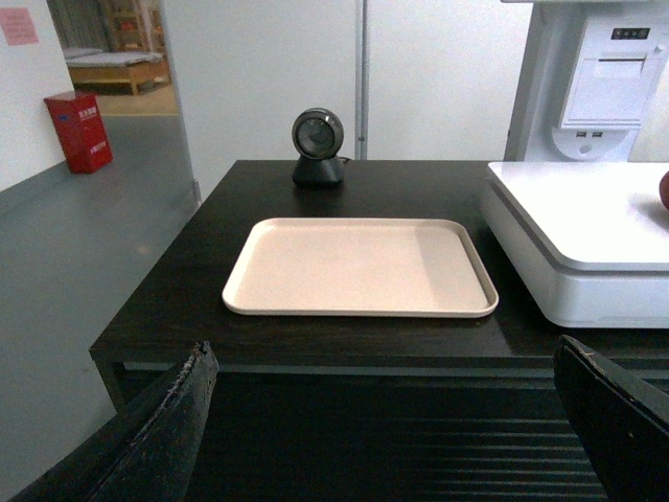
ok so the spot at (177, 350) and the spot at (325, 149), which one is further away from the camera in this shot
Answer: The spot at (325, 149) is farther.
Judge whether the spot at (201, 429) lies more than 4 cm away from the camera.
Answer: Yes
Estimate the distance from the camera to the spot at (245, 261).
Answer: Roughly 53.1 cm from the viewpoint.
